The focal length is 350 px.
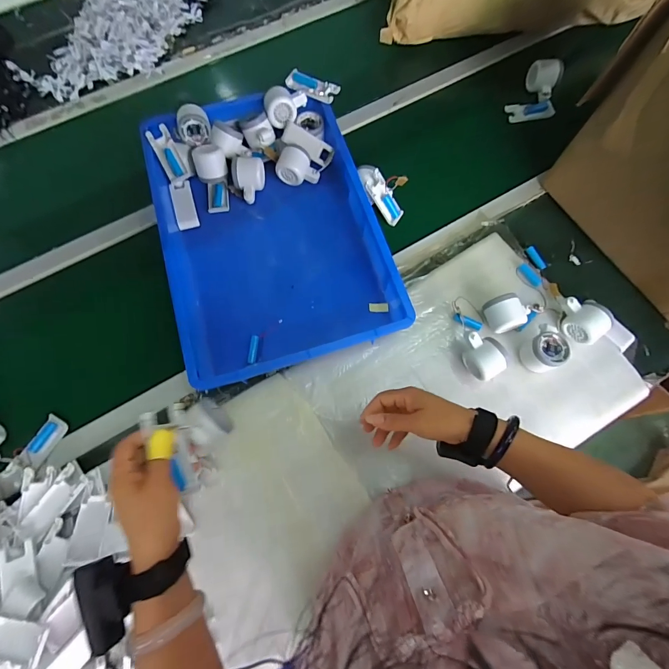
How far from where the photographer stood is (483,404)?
584 millimetres

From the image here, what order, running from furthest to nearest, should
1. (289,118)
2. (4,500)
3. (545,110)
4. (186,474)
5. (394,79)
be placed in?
(394,79), (545,110), (289,118), (4,500), (186,474)

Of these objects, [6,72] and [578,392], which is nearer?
[578,392]

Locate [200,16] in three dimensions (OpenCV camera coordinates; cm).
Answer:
(-32.8, -78.2, 84.8)

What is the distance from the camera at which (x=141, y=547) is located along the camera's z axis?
31.5 centimetres

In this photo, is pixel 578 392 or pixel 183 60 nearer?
pixel 578 392

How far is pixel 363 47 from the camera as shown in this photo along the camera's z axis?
34.65 inches

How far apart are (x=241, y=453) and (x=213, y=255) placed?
355 millimetres

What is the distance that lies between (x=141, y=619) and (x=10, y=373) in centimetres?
55.1

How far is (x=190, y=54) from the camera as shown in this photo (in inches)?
32.17

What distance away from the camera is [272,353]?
1.951 ft

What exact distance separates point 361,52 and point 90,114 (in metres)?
0.663

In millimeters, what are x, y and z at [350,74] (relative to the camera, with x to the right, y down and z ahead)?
(41, -679, 900)

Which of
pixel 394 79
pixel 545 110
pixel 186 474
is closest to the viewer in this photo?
pixel 186 474

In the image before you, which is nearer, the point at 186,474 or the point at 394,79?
the point at 186,474

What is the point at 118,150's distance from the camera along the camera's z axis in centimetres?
75.3

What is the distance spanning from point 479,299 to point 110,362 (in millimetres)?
709

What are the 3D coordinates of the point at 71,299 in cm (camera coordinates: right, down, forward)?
(-50.3, -6.6, 66.0)

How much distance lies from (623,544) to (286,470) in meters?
0.432

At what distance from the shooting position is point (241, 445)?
558 mm

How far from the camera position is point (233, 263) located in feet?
2.090

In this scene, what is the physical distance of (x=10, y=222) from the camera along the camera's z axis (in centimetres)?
69.5

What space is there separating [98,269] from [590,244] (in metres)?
0.953
